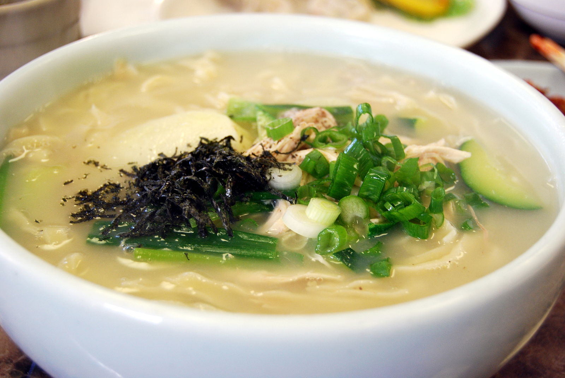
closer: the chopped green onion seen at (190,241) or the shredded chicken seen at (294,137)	chopped green onion
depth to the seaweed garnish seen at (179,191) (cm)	25
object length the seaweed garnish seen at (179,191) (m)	0.07
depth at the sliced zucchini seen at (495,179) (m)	0.28
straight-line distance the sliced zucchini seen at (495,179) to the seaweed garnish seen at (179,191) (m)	0.11
